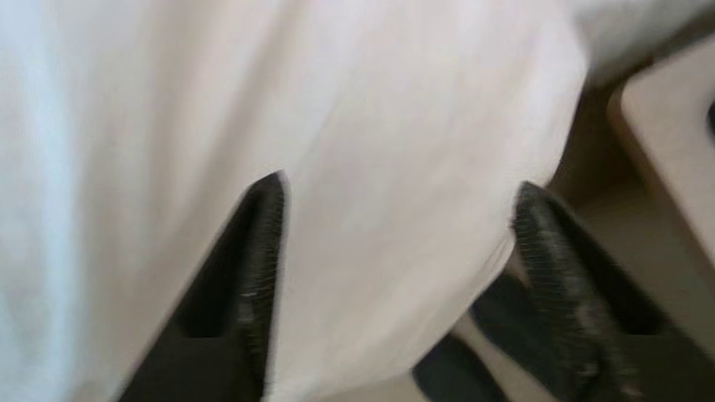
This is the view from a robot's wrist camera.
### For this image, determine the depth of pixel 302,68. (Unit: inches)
Pixel 302,68 is at a depth of 6.9 inches.

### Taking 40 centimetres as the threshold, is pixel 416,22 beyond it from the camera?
No.

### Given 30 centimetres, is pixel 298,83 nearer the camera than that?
Yes.

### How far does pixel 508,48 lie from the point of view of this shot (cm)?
Along the camera's viewing axis, pixel 508,48 is 20.7 centimetres out.

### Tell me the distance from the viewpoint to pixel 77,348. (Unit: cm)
In camera coordinates, pixel 77,348 has a depth of 19.2 centimetres.

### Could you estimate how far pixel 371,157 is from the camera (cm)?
Pixel 371,157 sits 18.7 centimetres from the camera.

